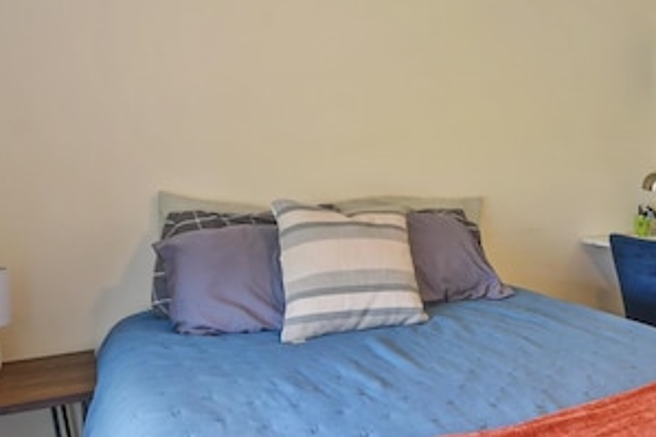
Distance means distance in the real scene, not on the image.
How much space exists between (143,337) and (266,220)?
2.00ft

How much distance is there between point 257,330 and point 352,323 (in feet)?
1.00

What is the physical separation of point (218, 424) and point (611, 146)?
274cm

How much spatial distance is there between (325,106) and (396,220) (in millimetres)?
671

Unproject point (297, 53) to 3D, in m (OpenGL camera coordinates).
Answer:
(-0.11, 0.69, -2.78)

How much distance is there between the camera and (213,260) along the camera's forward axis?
7.63ft

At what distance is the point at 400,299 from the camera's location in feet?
7.25

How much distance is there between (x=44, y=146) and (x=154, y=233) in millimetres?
472

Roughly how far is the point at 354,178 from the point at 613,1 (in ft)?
5.97

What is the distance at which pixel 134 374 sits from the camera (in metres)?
1.88

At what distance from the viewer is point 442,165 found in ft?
10.0

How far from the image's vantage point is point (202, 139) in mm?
2675

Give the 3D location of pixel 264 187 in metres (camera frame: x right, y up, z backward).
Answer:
(-0.24, 0.13, -2.77)

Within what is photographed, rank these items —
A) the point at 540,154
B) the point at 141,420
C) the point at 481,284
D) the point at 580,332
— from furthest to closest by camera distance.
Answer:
the point at 540,154 > the point at 481,284 > the point at 580,332 > the point at 141,420

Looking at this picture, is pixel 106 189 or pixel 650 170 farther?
pixel 650 170

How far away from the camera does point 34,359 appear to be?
2.53 meters

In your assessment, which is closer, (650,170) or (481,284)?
(481,284)

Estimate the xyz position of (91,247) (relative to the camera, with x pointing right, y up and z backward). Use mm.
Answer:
(-815, -92, -2588)

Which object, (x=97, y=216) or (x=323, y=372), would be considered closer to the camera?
(x=323, y=372)

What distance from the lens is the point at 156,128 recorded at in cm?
262

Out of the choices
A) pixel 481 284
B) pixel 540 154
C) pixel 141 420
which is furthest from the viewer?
pixel 540 154

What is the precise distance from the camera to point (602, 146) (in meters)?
3.37

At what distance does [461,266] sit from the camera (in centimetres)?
256
